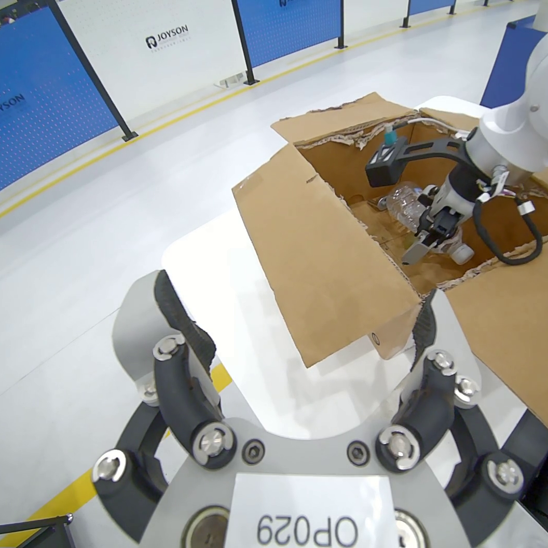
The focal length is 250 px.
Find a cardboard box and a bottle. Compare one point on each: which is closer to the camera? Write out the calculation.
Cardboard box: at (309, 187), depth ≈ 30.9 cm
Bottle: at (403, 206), depth ≈ 44.1 cm
Depths: 30.9 < 44.1
Answer: cardboard box
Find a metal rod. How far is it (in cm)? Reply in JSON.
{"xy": [71, 37], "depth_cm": 157.0}
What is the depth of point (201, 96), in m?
2.494
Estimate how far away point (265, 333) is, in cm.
36.9
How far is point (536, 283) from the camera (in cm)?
21.2
